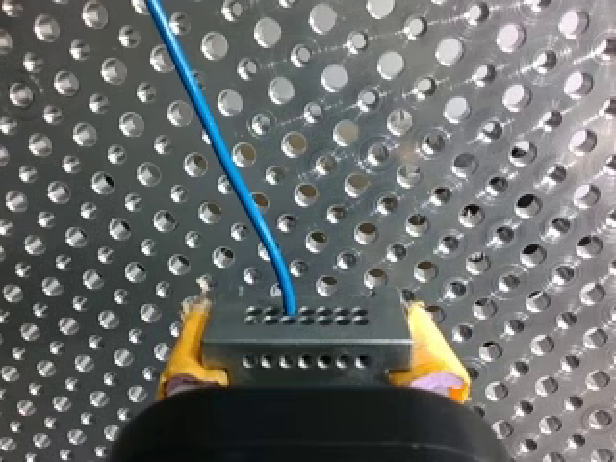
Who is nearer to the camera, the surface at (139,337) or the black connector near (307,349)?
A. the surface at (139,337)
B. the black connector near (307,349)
B
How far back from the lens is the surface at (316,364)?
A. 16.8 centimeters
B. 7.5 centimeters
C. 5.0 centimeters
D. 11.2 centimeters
D
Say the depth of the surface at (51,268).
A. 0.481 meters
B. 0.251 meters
B
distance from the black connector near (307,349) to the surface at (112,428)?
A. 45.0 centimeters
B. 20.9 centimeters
B
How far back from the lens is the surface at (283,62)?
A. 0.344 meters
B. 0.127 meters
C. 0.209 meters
C
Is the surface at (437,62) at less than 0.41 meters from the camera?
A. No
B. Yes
B
